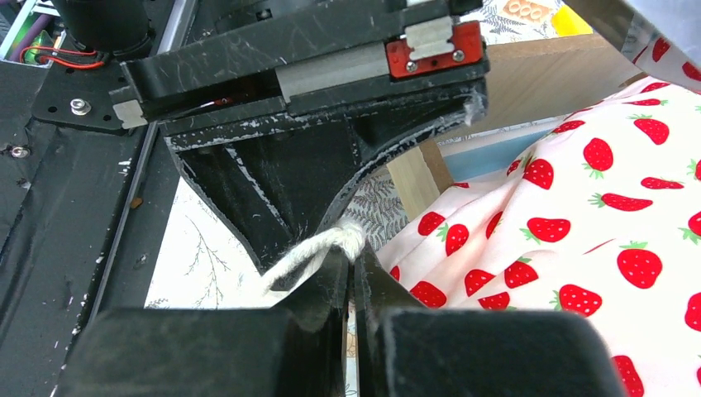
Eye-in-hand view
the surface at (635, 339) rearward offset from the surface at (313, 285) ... 0.062 metres
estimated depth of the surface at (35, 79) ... 0.296 metres
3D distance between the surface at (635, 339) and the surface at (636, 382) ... 0.018 metres
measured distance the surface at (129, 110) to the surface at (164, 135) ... 0.015 metres
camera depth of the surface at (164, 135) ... 0.109 metres
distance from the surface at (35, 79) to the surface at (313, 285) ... 0.350 metres
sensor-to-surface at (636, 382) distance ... 0.152 metres
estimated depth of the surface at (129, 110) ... 0.094 metres
